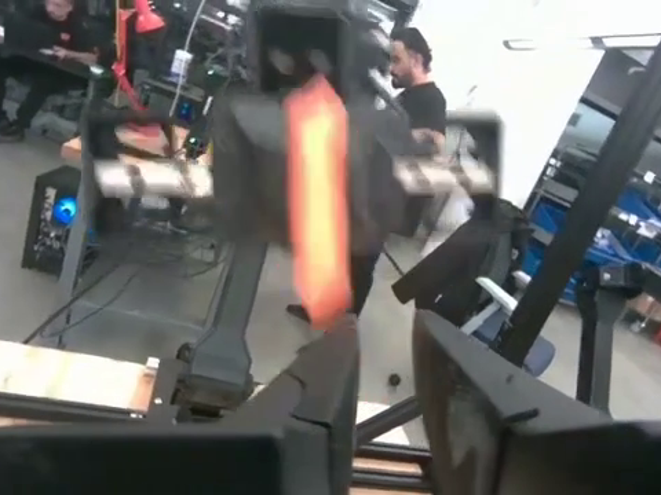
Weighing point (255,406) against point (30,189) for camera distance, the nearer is point (255,406).
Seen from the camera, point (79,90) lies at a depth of 368cm.
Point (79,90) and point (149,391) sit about 381cm from each other.
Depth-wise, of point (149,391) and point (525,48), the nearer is point (149,391).
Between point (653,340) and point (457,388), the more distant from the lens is point (653,340).
